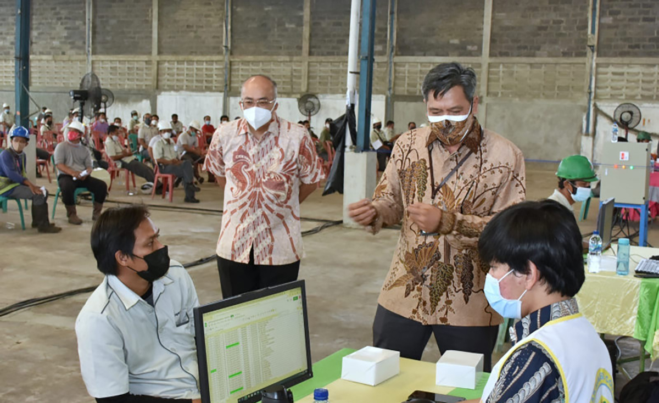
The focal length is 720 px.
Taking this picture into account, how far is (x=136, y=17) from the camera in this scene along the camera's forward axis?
20547 millimetres

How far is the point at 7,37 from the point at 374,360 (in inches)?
904

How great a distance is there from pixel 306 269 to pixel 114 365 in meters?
4.63

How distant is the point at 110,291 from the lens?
7.32ft

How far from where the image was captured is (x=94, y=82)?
15.6m

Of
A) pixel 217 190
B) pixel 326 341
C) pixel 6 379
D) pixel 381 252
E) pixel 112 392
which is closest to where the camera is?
pixel 112 392

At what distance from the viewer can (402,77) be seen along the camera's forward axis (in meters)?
18.2

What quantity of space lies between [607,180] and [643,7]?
10.2m

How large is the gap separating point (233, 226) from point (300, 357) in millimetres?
1204

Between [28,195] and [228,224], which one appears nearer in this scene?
[228,224]

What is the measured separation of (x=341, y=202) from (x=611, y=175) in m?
4.92

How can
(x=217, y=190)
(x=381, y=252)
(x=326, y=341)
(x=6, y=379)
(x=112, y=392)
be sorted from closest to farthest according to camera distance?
1. (x=112, y=392)
2. (x=6, y=379)
3. (x=326, y=341)
4. (x=381, y=252)
5. (x=217, y=190)

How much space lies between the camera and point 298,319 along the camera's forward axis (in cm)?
208

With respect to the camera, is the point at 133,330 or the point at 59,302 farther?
the point at 59,302

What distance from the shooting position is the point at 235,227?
3.20 metres

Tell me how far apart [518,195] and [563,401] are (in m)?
1.08

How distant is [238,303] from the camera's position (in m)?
1.88

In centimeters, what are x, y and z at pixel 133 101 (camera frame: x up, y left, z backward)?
(289, 570, -2095)

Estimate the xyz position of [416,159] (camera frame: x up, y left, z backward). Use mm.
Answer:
(143, -296, -2459)

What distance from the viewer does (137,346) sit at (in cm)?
223

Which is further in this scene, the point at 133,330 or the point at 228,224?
the point at 228,224

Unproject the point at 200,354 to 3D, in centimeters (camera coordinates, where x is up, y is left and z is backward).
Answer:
(-38, 32, -178)

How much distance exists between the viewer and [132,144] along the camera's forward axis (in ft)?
49.5
